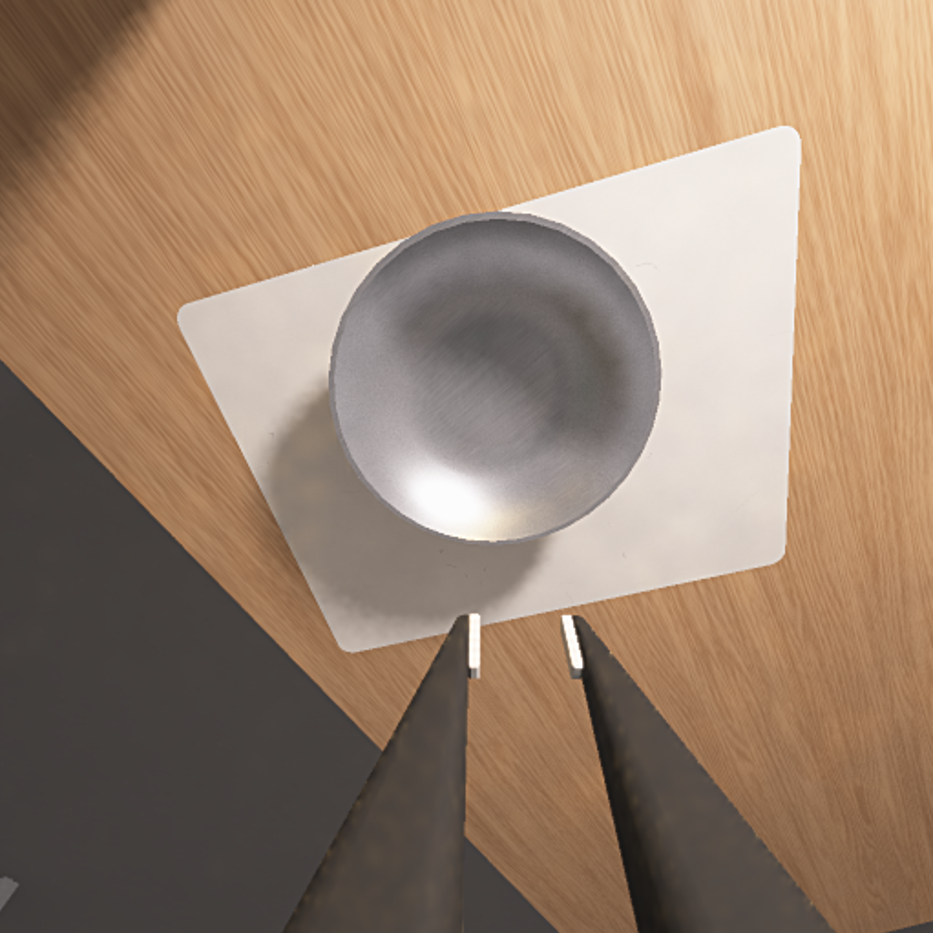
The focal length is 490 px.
how far is the bowl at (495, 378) in front of gripper along the direction its pointing
I need it in inches.

The bowl is 7.9 inches ahead.

how far ahead along the gripper direction is the surface at (24, 66)
I need it in inches.

Still 8.0 inches.

Is 20 inches more than the distance from the fingertips to the surface at (913, 503)?

yes

